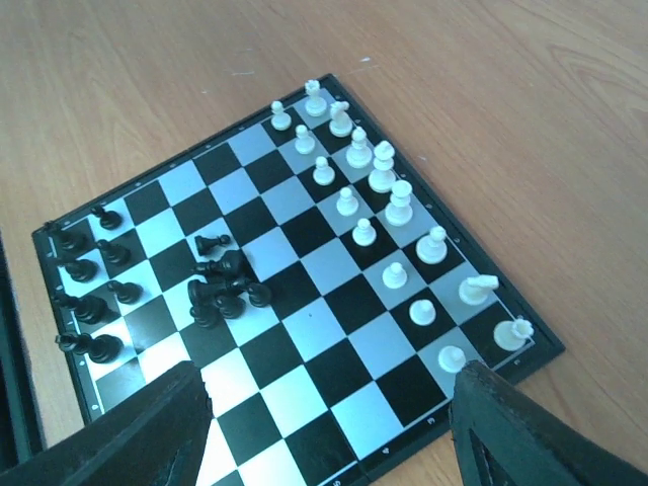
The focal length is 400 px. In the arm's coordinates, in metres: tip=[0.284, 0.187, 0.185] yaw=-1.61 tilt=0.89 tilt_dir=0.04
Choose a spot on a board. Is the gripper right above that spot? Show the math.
Board: pixel (329, 389)
Going straight down, the gripper lands at: (352, 409)
Gap right in the picture ≈ -0.013 m
Gap up in the picture ≈ 0.011 m
Picture right, in the arm's axes = (cos(yaw), sin(yaw)) = (cos(-1.61), sin(-1.61)) = (-0.039, -0.999)
Picture up, in the arm's axes = (-sin(yaw), cos(yaw)) = (0.999, -0.039)
Move = gap right × picture right + gap up × picture up = -0.013 × (-0.039, -0.999) + 0.011 × (0.999, -0.039) = (0.011, 0.013) m
New position = tip + move = (0.284, 0.187) + (0.011, 0.013) = (0.295, 0.200) m
Length of the move = √(0.011² + 0.013²) = 0.017 m
Lined up (within 0.02 m)? 0.017 < 0.02, so yes
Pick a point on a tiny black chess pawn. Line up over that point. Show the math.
Tiny black chess pawn: pixel (102, 348)
Going straight down, the gripper lands at: (352, 409)
Gap right in the picture ≈ -0.162 m
Gap up in the picture ≈ 0.034 m
Picture right, in the arm's axes = (cos(yaw), sin(yaw)) = (cos(-1.61), sin(-1.61)) = (-0.039, -0.999)
Picture up, in the arm's axes = (-sin(yaw), cos(yaw)) = (0.999, -0.039)
Move = gap right × picture right + gap up × picture up = -0.162 × (-0.039, -0.999) + 0.034 × (0.999, -0.039) = (0.040, 0.161) m
New position = tip + move = (0.284, 0.187) + (0.040, 0.161) = (0.324, 0.348) m
Length of the move = √(0.040² + 0.161²) = 0.166 m
Already lined up (within 0.02 m)? 0.166 ≥ 0.02, so no
